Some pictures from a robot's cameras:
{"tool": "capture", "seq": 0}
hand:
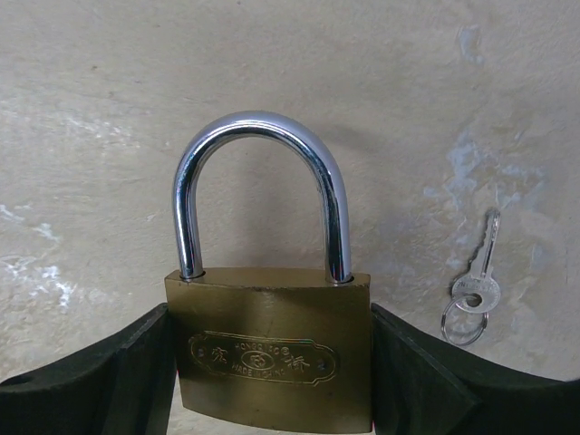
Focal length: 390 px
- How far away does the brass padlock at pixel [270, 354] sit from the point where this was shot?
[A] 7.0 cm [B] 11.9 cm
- [B] 11.9 cm
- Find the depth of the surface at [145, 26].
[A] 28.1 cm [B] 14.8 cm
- [B] 14.8 cm
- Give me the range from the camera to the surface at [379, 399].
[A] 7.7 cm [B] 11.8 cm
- [B] 11.8 cm
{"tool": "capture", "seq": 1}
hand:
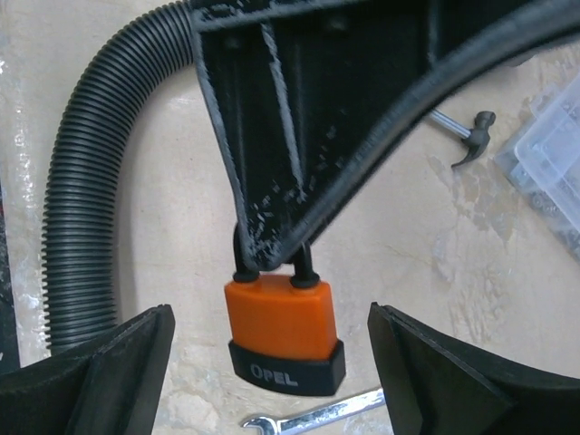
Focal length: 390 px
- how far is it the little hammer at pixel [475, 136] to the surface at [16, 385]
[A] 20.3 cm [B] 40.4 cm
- [B] 40.4 cm
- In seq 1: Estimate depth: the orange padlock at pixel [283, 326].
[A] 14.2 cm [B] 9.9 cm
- [A] 14.2 cm
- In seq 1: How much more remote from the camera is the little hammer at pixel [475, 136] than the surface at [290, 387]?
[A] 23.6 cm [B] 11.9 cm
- [A] 23.6 cm
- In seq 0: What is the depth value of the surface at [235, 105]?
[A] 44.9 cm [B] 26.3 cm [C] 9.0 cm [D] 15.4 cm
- [D] 15.4 cm
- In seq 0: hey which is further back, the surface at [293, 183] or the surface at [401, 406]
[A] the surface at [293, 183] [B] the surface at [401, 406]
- [A] the surface at [293, 183]
